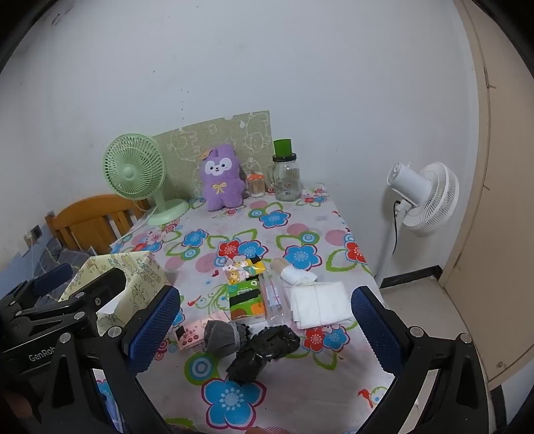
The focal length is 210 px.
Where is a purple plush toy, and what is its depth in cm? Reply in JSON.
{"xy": [223, 190], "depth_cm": 61.9}
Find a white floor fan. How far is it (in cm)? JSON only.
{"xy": [431, 192], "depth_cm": 51.7}
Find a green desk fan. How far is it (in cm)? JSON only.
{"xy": [134, 165], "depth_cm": 47.6}
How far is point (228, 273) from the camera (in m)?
0.362
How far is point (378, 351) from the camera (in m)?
0.070
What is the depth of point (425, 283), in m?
1.020
